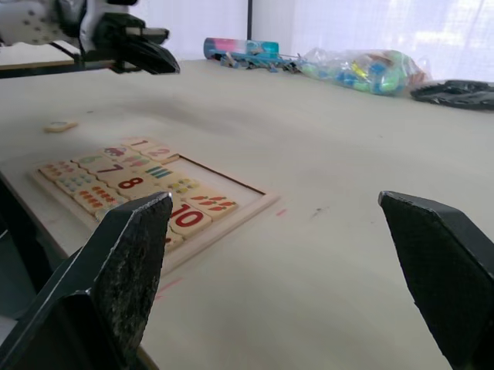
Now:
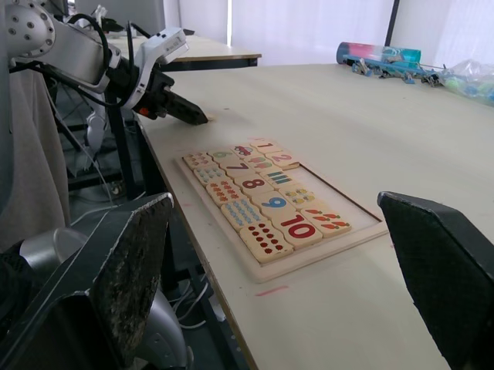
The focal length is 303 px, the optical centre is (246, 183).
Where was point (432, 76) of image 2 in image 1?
[291, 64]
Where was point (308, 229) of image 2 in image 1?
[195, 216]
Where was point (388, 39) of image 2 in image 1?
[249, 33]
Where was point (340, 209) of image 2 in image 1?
[225, 190]
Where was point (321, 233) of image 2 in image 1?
[209, 216]
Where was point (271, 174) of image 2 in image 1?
[149, 170]
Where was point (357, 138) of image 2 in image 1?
[233, 123]
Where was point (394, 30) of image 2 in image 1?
[252, 25]
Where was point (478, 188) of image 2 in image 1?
[340, 150]
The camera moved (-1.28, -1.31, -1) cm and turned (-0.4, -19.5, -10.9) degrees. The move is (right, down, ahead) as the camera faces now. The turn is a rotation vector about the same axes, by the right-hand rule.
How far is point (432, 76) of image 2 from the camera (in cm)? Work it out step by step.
Match in image 1: (291, 64)
Lens distortion: small
With the camera's turn undone = (291, 64) rotated by (0.4, 19.5, 10.9) degrees = (433, 68)
Disparity in y = 68 − 76 = -8 px, too small to triangulate
Estimated depth ≈ 72.3 cm
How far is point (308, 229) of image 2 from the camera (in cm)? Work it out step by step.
Match in image 1: (195, 216)
Lens distortion: small
With the camera's turn undone = (195, 216) rotated by (0.4, 19.5, 10.9) degrees = (293, 213)
Disparity in y = 213 − 229 = -16 px
Pixels from centre = 213 − 183 = 30 px
Depth = (focal length × move down − pixels from centre × move ahead) / disparity = (303 × (-1.31) − 30 × (-1)) / (-16) = (-396.93 − (-30)) / (-16) = -366.93 / (-16) = 22.9 cm
